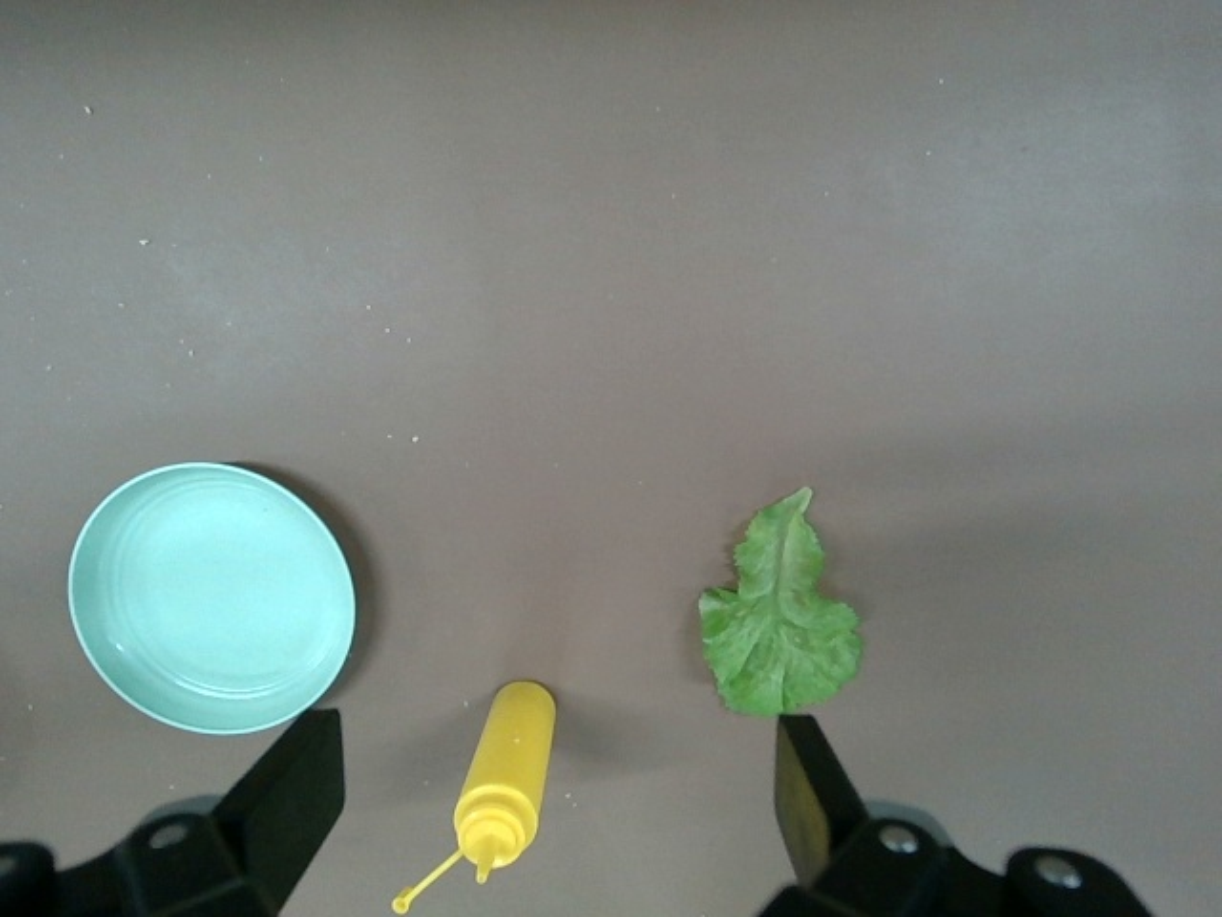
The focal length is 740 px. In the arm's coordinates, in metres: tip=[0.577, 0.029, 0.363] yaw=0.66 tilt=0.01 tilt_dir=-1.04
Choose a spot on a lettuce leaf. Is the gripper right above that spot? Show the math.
Lettuce leaf: at (783, 644)
Spot straight below the gripper: (596, 479)
Gap right in the picture ≈ 0.134 m
Gap up in the picture ≈ -0.122 m
Picture right, in the arm's axes = (cos(yaw), sin(yaw)) = (cos(0.66), sin(0.66)) = (0.790, 0.613)
Picture up, in the arm's axes = (-sin(yaw), cos(yaw)) = (-0.613, 0.790)
Move = gap right × picture right + gap up × picture up = 0.134 × (0.790, 0.613) + (-0.122) × (-0.613, 0.790) = (0.181, -0.014) m
New position = tip + move = (0.577, 0.029) + (0.181, -0.014) = (0.758, 0.015) m
Length of the move = √(0.181² + (-0.014)²) = 0.182 m
Lined up (within 0.02 m)? 0.182 ≥ 0.02, so no
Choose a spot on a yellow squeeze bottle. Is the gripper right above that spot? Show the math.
Yellow squeeze bottle: at (499, 807)
Spot straight below the gripper: (596, 479)
Gap right in the picture ≈ -0.054 m
Gap up in the picture ≈ -0.164 m
Picture right, in the arm's axes = (cos(yaw), sin(yaw)) = (cos(0.66), sin(0.66)) = (0.790, 0.613)
Picture up, in the arm's axes = (-sin(yaw), cos(yaw)) = (-0.613, 0.790)
Move = gap right × picture right + gap up × picture up = -0.054 × (0.790, 0.613) + (-0.164) × (-0.613, 0.790) = (0.058, -0.163) m
New position = tip + move = (0.577, 0.029) + (0.058, -0.163) = (0.635, -0.134) m
Length of the move = √(0.058² + (-0.163)²) = 0.173 m
Lined up (within 0.02 m)? 0.173 ≥ 0.02, so no
